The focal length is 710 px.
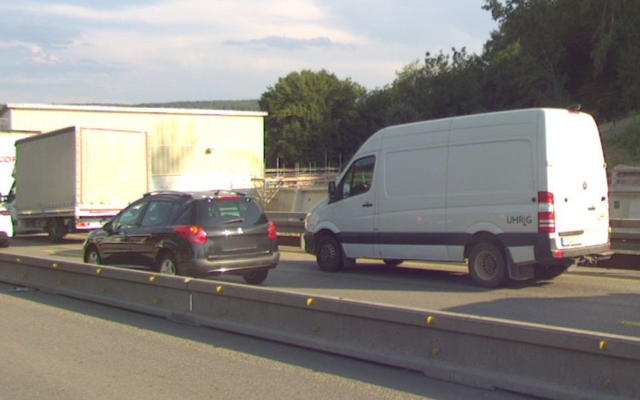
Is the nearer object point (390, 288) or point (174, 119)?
point (390, 288)

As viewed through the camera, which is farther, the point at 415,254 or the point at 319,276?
the point at 319,276

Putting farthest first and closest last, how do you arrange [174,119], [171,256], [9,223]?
[174,119] → [9,223] → [171,256]

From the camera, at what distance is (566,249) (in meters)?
9.86

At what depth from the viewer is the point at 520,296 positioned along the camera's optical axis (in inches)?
386

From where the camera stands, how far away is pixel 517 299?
9.56 m

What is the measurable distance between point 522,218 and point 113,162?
1522 cm

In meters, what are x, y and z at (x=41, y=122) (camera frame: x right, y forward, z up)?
(-23.54, 64.59, 6.48)

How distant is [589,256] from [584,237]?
0.97 ft

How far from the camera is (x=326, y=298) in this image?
33.8 feet

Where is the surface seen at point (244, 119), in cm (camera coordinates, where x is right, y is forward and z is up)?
(-773, 7659, 833)

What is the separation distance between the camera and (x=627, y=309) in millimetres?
8487

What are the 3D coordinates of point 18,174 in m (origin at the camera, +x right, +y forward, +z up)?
(-9.75, 24.92, 0.83)

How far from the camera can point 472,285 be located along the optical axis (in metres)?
11.3

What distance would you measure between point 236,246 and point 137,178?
13.0 m

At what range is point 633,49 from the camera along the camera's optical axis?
240ft

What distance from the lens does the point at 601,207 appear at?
34.5 ft

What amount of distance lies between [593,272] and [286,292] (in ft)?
18.2

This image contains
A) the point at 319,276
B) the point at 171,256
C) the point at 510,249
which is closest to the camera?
the point at 510,249

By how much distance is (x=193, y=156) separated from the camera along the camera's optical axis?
73454mm

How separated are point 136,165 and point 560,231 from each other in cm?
1577

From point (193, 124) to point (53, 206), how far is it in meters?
51.2

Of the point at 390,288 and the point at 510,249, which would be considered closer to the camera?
the point at 510,249
